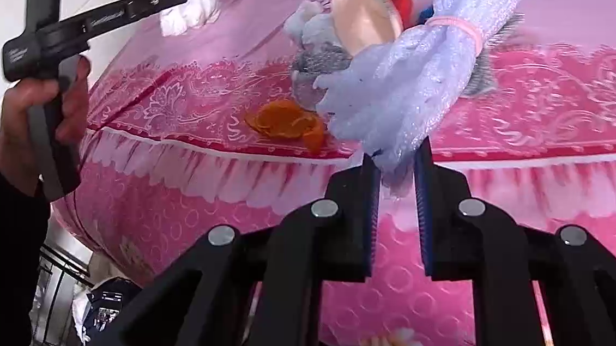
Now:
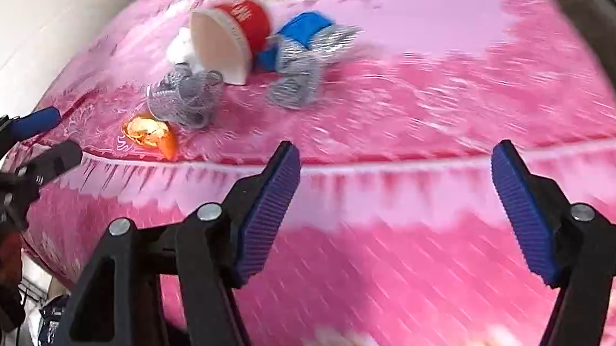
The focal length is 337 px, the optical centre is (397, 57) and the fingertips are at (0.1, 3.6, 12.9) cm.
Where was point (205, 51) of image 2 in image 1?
[352, 29]
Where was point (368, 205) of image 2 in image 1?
[568, 197]
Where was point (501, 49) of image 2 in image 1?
out of view
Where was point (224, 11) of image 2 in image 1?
out of view
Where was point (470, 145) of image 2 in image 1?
out of view
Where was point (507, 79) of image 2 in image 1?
out of view
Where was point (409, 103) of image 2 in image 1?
[578, 95]
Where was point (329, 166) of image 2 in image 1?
[519, 159]
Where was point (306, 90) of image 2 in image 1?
[480, 78]
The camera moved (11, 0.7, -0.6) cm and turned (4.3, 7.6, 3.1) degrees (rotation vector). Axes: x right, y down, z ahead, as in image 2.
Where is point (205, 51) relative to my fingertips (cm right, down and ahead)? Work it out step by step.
Match in image 1: (352, 29)
Lens distortion: too large to triangulate
Depth ≈ 29.7 cm
Right of the camera ≈ -19.2 cm
Down from the camera ≈ -0.6 cm
Offset = (right, down, depth) − fingertips = (-19.2, -0.6, 29.7) − (0.1, 3.6, 12.9) = (-19.3, -4.2, 16.8) cm
If I closed now, would that point be between the fingertips? no
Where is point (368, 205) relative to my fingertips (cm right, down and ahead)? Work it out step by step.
Match in image 1: (568, 197)
Lens distortion: too large to triangulate
Depth ≈ 19.7 cm
Right of the camera ≈ -1.8 cm
Down from the camera ≈ 9.3 cm
Offset = (right, down, depth) − fingertips = (-1.8, 9.3, 19.7) − (0.1, 3.6, 12.9) = (-1.9, 5.7, 6.8) cm
If I closed now, would that point be between the fingertips? no
